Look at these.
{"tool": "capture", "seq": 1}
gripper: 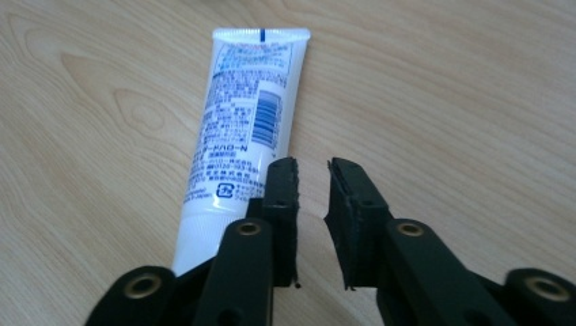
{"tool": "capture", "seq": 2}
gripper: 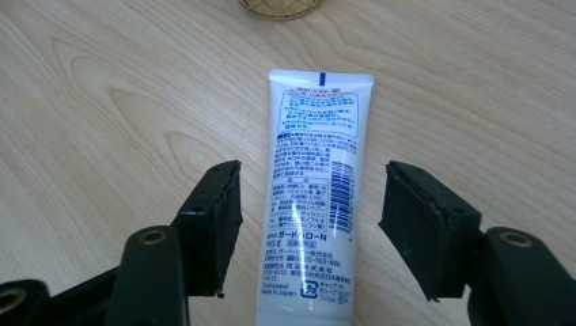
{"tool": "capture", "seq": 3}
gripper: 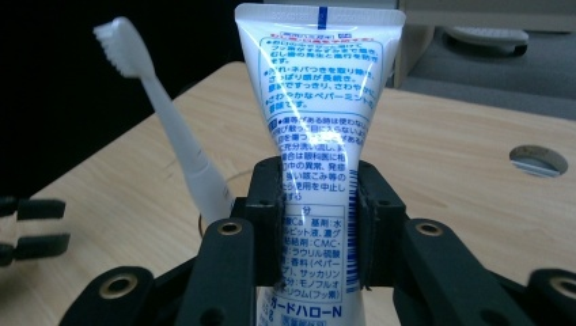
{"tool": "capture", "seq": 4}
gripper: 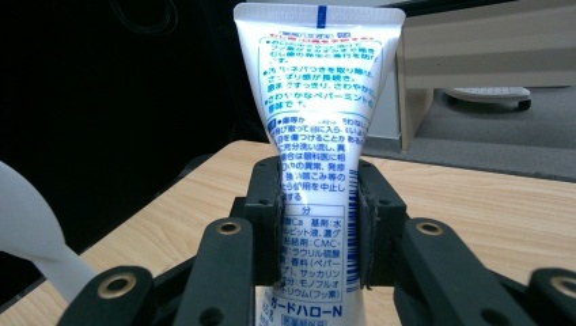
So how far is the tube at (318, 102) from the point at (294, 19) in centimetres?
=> roughly 2.9 centimeters
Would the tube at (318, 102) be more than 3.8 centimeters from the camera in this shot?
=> yep
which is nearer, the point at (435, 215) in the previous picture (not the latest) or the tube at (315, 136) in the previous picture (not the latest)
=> the tube at (315, 136) in the previous picture (not the latest)
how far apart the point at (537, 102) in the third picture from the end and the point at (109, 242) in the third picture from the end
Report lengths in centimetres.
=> roughly 25.2 centimeters
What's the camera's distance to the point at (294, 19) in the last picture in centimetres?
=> roughly 9.4 centimeters
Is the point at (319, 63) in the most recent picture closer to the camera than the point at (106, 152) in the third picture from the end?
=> yep
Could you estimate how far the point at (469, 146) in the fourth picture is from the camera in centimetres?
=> roughly 132.8 centimeters
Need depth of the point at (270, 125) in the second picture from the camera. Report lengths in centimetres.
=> roughly 16.3 centimeters
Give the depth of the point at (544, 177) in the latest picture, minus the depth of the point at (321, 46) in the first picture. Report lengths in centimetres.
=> 87.1 centimeters
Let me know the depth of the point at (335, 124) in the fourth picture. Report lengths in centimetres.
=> roughly 8.7 centimeters
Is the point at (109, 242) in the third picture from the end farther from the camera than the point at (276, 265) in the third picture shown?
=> yep
